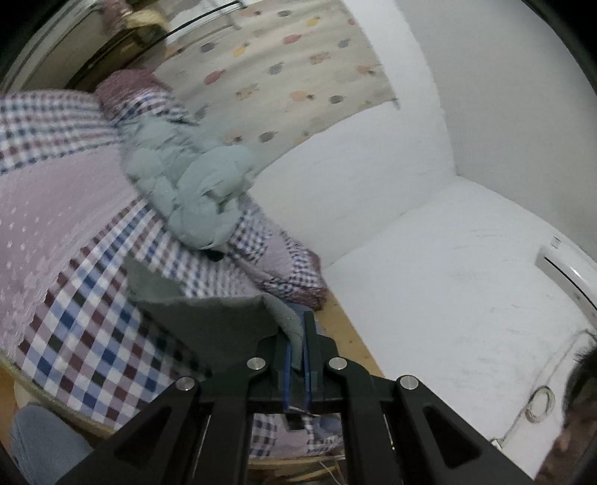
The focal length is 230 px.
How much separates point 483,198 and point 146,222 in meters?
2.611

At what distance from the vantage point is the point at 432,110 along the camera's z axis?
153.8 cm

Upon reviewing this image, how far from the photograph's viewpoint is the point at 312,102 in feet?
4.342

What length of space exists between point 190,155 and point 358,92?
1341mm

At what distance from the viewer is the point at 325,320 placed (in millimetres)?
1625

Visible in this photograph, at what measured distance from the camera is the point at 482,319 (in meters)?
1.049

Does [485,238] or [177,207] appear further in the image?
[485,238]

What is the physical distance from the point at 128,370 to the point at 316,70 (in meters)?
1.816

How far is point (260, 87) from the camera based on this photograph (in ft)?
3.888

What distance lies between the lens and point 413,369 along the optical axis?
1.119m

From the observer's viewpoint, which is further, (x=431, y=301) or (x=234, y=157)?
(x=431, y=301)

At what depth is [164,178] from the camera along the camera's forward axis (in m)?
0.692

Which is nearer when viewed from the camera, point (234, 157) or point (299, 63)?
point (234, 157)

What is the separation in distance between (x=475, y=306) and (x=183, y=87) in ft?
7.722

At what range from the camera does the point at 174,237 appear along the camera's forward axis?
0.747 m

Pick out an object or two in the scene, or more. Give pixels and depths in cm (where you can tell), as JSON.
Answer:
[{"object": "checked pillow", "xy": [283, 261], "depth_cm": 139.1}, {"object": "pale blue puffy jacket", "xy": [186, 183], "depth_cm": 73.6}, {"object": "dark grey-green garment", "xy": [209, 317]}]

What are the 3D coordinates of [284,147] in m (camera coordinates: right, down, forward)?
(-0.065, -0.772, 1.455)

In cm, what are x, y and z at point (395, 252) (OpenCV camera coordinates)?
(86.3, -5.6, 181.9)
